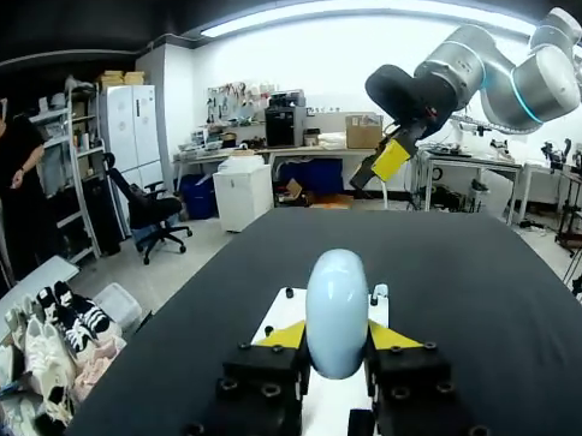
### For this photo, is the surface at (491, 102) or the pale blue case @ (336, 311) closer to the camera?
the pale blue case @ (336, 311)

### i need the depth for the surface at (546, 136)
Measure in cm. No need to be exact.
188 cm

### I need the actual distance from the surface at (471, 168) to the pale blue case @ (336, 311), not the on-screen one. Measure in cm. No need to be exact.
326 cm

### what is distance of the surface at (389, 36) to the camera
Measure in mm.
2359 mm

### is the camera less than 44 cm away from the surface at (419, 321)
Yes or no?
yes

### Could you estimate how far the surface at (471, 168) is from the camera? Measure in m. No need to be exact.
2.46 m

